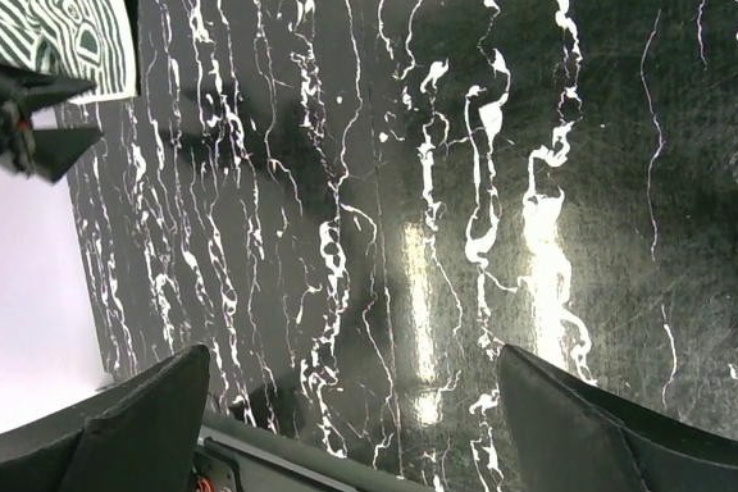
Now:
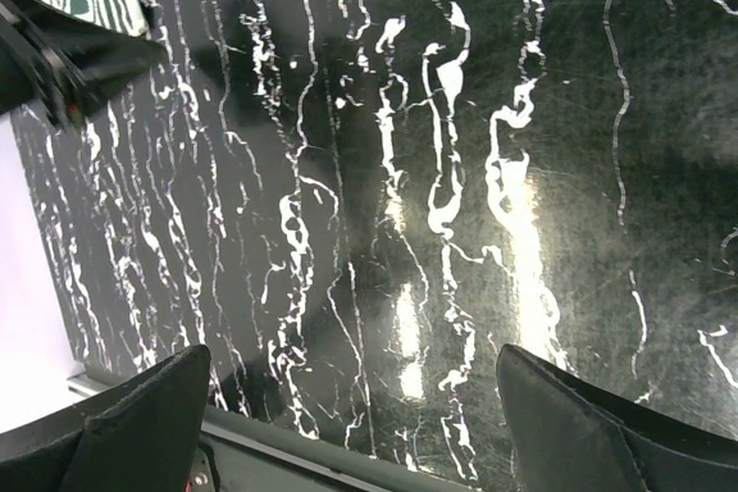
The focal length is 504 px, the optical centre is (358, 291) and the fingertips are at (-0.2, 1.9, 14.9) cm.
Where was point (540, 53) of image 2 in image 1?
[577, 98]
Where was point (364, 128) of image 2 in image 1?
[406, 161]
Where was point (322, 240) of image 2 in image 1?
[359, 265]
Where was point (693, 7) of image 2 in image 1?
[725, 62]
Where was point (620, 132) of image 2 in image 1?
[654, 174]
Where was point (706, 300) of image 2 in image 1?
[736, 335]
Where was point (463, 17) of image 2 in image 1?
[504, 63]
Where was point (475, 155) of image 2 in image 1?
[512, 190]
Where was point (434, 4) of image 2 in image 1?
[479, 50]
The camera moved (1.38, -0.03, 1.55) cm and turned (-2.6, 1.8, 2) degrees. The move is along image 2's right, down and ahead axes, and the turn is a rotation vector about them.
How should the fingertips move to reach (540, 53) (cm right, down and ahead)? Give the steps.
Same point in image 1: (577, 98)
Lens distortion: small, but the parallax is too slight for a reliable depth
Estimated depth ≈ 23.7 cm
Right of the camera = (x − centre x) × depth / focal length = (540 − 358) × 23.7 / 504 = 8.6 cm
Down from the camera = (y − centre y) × depth / focal length = (53 − 291) × 23.7 / 504 = -11.2 cm
Offset = (right, down, depth) − fingertips = (8.6, -11.2, 23.7) − (-0.2, 1.9, 14.9) = (8.8, -13.1, 8.8) cm
Is that point where the fingertips would close? no
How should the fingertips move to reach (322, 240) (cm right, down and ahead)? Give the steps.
Same point in image 1: (359, 265)
Lens distortion: small
With the camera's turn undone = (359, 265) rotated by (2.6, -1.8, -2) degrees = (342, 242)
Disparity in x = 342 − 322 = 20 px
Pixels from centre = 342 − 358 = -16 px
Depth = (focal length × move right − pixels from centre × move ahead) / disparity = (504 × 1.38 − (-16) × 1.55) / 20 = (695.52 − (-24.8)) / 20 = 720.32 / 20 = 36.0 cm
Right of the camera = (x − centre x) × depth / focal length = (322 − 358) × 36.0 / 504 = -2.6 cm
Down from the camera = (y − centre y) × depth / focal length = (240 − 291) × 36.0 / 504 = -3.6 cm
Offset = (right, down, depth) − fingertips = (-2.6, -3.6, 36.0) − (-0.2, 1.9, 14.9) = (-2.4, -5.5, 21.1) cm
Is that point where the fingertips would close? no
